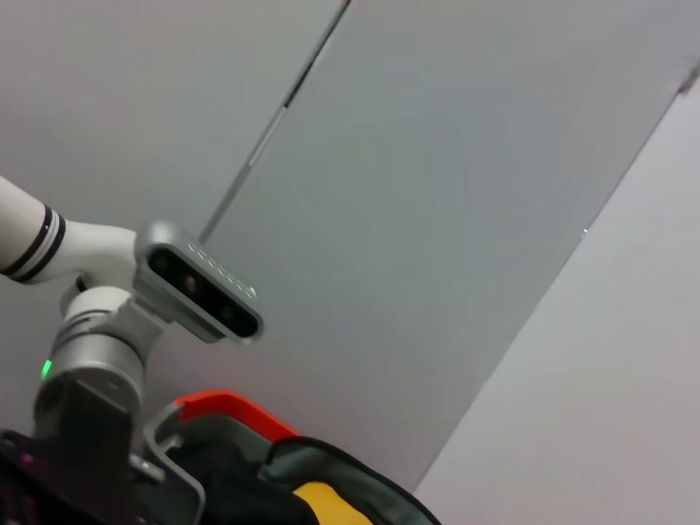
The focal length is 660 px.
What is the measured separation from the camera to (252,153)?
0.744 metres

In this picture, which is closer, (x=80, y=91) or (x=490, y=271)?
(x=80, y=91)

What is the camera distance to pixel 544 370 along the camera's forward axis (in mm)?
784

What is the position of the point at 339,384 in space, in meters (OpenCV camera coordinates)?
(-0.022, 0.146, 0.809)

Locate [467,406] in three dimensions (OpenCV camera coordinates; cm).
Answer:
(14.1, 18.1, 85.0)

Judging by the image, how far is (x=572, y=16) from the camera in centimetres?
78.3

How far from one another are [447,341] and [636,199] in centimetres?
28.3

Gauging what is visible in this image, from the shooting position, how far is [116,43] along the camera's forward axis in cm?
70.6

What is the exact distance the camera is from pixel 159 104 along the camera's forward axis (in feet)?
2.361

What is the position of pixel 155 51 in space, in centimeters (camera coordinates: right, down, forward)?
(-21.5, -22.8, 71.3)

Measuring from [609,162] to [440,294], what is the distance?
0.268 m

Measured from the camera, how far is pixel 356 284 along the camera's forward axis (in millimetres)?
791

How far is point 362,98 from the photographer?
0.757m

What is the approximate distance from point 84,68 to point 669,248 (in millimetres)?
654

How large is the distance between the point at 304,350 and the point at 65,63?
0.407 metres

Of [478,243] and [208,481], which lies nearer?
[208,481]

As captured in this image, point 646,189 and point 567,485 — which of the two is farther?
point 646,189

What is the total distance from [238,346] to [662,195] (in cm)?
52.1

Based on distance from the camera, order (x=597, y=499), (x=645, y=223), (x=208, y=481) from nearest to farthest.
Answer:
(x=208, y=481), (x=597, y=499), (x=645, y=223)

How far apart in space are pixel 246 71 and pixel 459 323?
15.40 inches

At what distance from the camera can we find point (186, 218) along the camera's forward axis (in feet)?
2.434

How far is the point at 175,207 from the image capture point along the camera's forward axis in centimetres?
73.8

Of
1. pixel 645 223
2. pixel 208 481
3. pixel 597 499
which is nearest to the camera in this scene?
pixel 208 481
